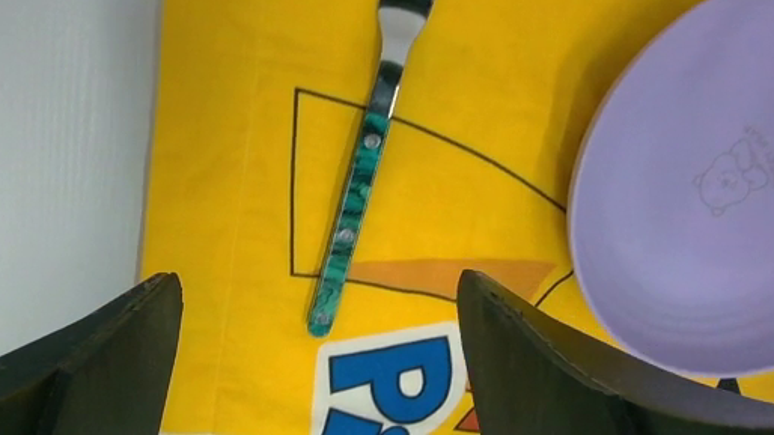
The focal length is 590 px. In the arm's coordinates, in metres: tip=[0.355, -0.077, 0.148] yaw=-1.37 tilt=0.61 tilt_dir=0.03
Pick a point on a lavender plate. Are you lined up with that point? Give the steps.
Lavender plate: at (678, 197)
Going straight down, the gripper lands at: (287, 176)
Gap right in the image ≈ 0.195 m
Gap up in the image ≈ -0.015 m
Image right, in the arm's axes = (cos(yaw), sin(yaw)) = (cos(-1.37), sin(-1.37)) = (0.199, -0.980)
Image up, in the arm's axes = (-sin(yaw), cos(yaw)) = (0.980, 0.199)
Move = gap right · image right + gap up · image up = 0.195 · (0.199, -0.980) + (-0.015) · (0.980, 0.199) = (0.024, -0.194) m
New position = tip + move = (0.355, -0.077) + (0.024, -0.194) = (0.379, -0.271) m
Length of the move = √(0.024² + (-0.194)²) = 0.195 m
Lined up (within 0.02 m)? 0.195 ≥ 0.02, so no
